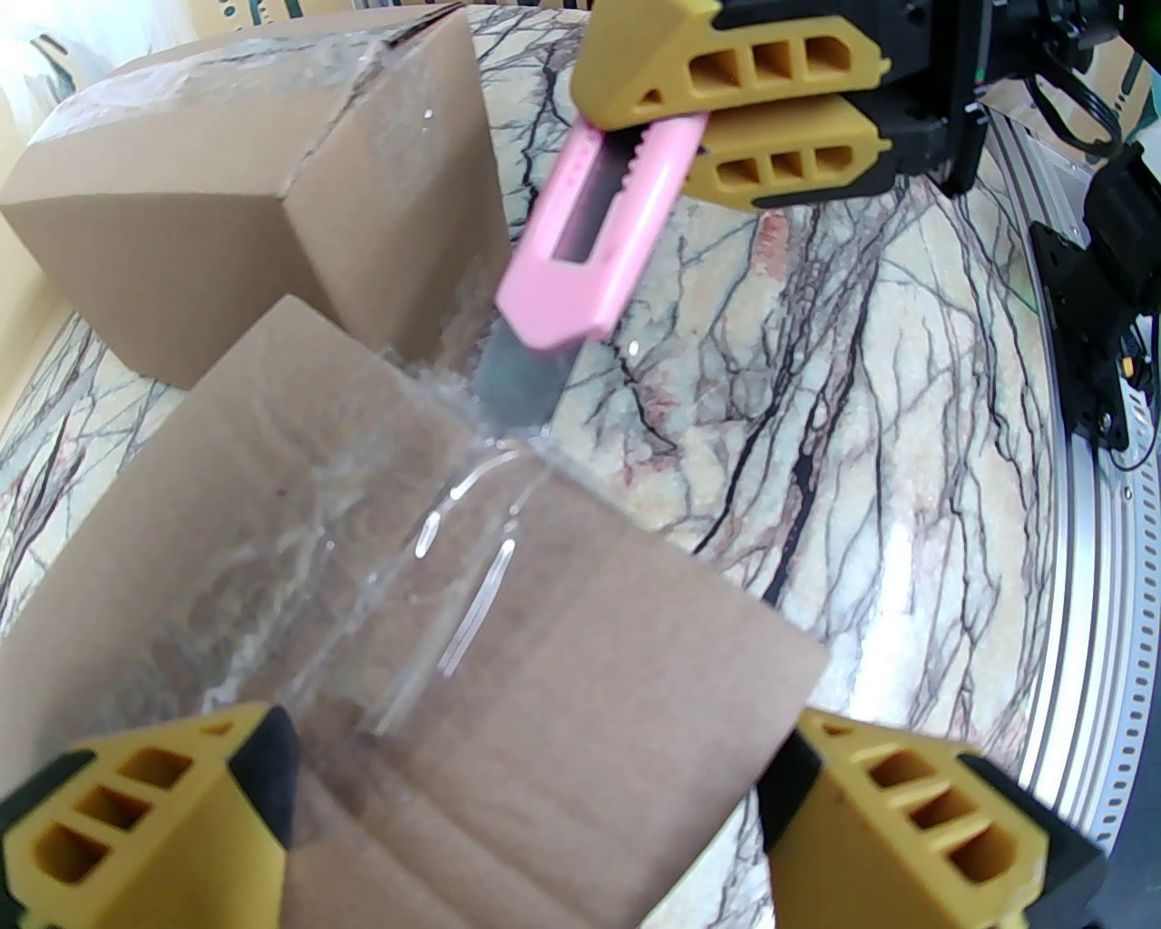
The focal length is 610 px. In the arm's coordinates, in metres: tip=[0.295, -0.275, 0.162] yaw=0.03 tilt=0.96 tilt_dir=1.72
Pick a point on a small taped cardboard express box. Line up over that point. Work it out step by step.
Small taped cardboard express box: pixel (409, 589)
Where the gripper would land: (495, 725)
Offset right in the image ≈ -0.013 m
Offset up in the image ≈ 0.022 m
Image right, in the arm's axes = (cos(yaw), sin(yaw)) = (cos(0.03), sin(0.03)) = (1.000, 0.030)
Image up, in the arm's axes = (-sin(yaw), cos(yaw)) = (-0.030, 1.000)
Move = offset right × image right + offset up × image up = -0.013 × (1.000, 0.030) + 0.022 × (-0.030, 1.000) = (-0.014, 0.022) m
New position = tip + move = (0.295, -0.275) + (-0.014, 0.022) = (0.281, -0.253) m
Length of the move = √((-0.014)² + 0.022²) = 0.026 m
Lined up already (within 0.02 m)? 0.026 ≥ 0.02, so no
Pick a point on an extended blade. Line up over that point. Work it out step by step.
Extended blade: pixel (521, 382)
Where the gripper would land: (495, 725)
Offset right in the image ≈ 0.007 m
Offset up in the image ≈ 0.058 m
Image right, in the arm's axes = (cos(yaw), sin(yaw)) = (cos(0.03), sin(0.03)) = (1.000, 0.030)
Image up, in the arm's axes = (-sin(yaw), cos(yaw)) = (-0.030, 1.000)
Move = offset right × image right + offset up × image up = 0.007 × (1.000, 0.030) + 0.058 × (-0.030, 1.000) = (0.005, 0.058) m
New position = tip + move = (0.295, -0.275) + (0.005, 0.058) = (0.300, -0.217) m
Length of the move = √(0.005² + 0.058²) = 0.058 m
Lined up already (within 0.02 m)? 0.058 ≥ 0.02, so no
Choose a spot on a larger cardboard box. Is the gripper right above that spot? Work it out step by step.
Larger cardboard box: pixel (227, 180)
Where the gripper would land: (495, 725)
Offset right in the image ≈ -0.077 m
Offset up in the image ≈ 0.134 m
Image right, in the arm's axes = (cos(yaw), sin(yaw)) = (cos(0.03), sin(0.03)) = (1.000, 0.030)
Image up, in the arm's axes = (-sin(yaw), cos(yaw)) = (-0.030, 1.000)
Move = offset right × image right + offset up × image up = -0.077 × (1.000, 0.030) + 0.134 × (-0.030, 1.000) = (-0.081, 0.132) m
New position = tip + move = (0.295, -0.275) + (-0.081, 0.132) = (0.214, -0.143) m
Length of the move = √((-0.081)² + 0.132²) = 0.155 m
Lined up (within 0.02 m)? 0.155 ≥ 0.02, so no
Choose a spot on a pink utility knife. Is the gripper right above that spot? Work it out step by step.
Pink utility knife: pixel (590, 245)
Where the gripper would land: (495, 725)
Offset right in the image ≈ 0.022 m
Offset up in the image ≈ 0.083 m
Image right, in the arm's axes = (cos(yaw), sin(yaw)) = (cos(0.03), sin(0.03)) = (1.000, 0.030)
Image up, in the arm's axes = (-sin(yaw), cos(yaw)) = (-0.030, 1.000)
Move = offset right × image right + offset up × image up = 0.022 × (1.000, 0.030) + 0.083 × (-0.030, 1.000) = (0.020, 0.084) m
New position = tip + move = (0.295, -0.275) + (0.020, 0.084) = (0.315, -0.191) m
Length of the move = √(0.020² + 0.084²) = 0.086 m
Lined up (within 0.02 m)? 0.086 ≥ 0.02, so no
